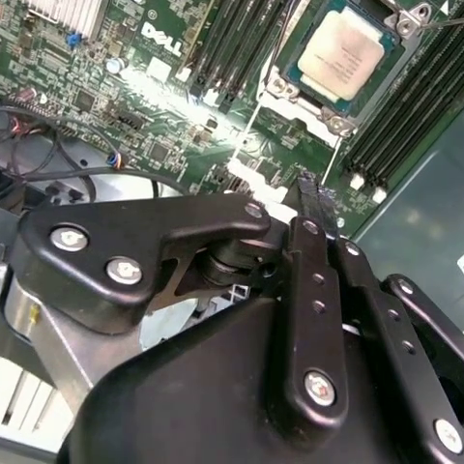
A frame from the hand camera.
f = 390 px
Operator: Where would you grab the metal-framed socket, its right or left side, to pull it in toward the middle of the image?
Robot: left
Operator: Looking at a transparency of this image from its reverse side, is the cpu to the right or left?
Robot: left
